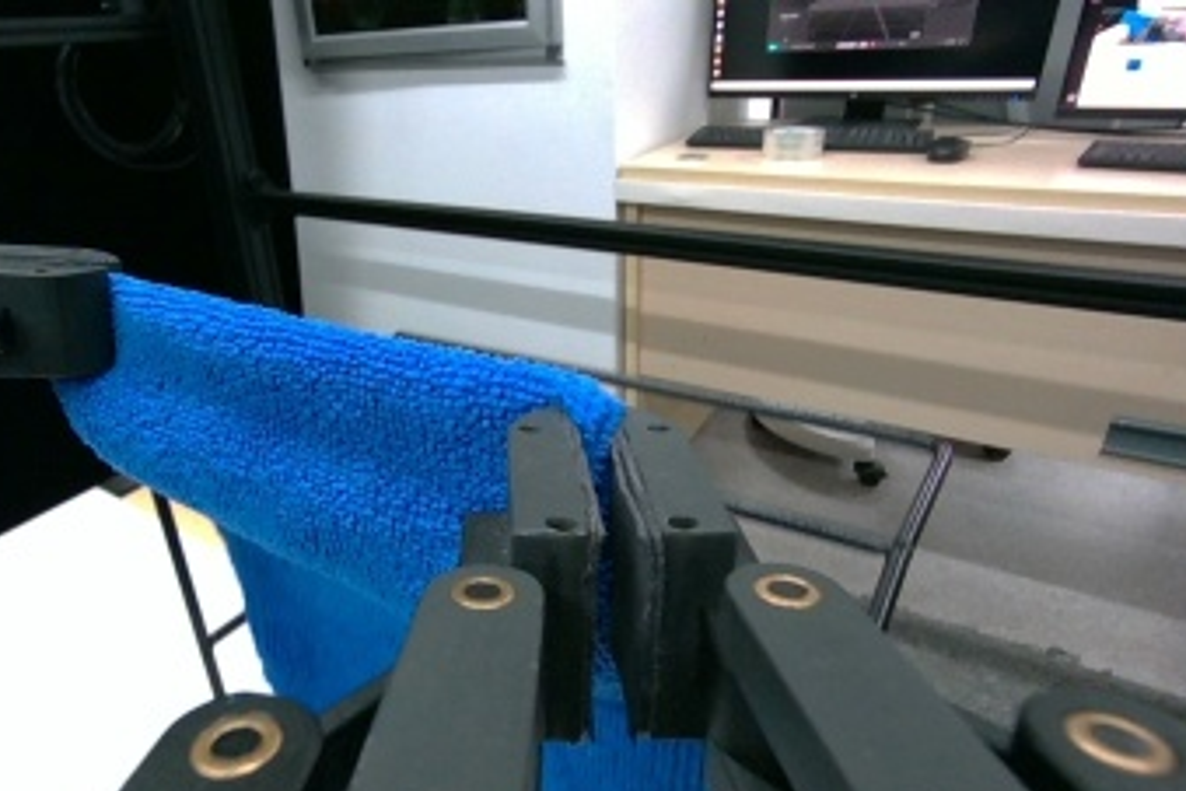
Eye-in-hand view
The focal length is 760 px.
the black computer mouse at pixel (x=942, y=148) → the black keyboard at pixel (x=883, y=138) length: 160 mm
